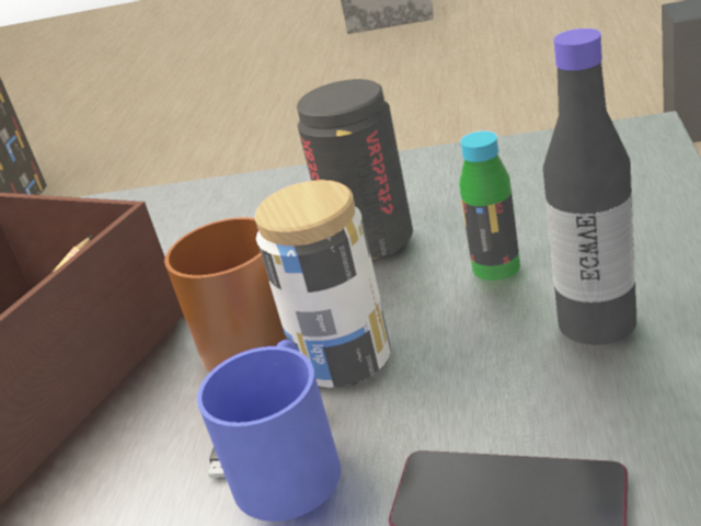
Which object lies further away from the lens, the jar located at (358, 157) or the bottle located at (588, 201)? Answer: the jar
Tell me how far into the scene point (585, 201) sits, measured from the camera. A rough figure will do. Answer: 603 millimetres
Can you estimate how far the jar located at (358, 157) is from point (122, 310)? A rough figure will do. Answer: 243 millimetres
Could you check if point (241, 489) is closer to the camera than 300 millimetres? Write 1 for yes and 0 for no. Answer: 0
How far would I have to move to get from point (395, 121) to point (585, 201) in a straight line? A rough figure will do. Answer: 2344 millimetres
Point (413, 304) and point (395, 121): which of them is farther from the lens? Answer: point (395, 121)
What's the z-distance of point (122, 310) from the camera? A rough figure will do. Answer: 749 millimetres
